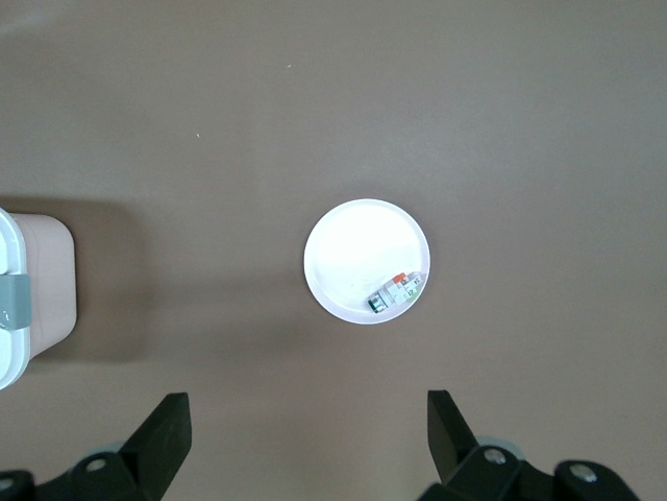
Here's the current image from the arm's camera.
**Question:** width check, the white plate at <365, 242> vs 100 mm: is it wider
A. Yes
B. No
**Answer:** A.

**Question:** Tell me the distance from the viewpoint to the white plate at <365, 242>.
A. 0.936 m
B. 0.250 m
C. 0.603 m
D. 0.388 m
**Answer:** C.

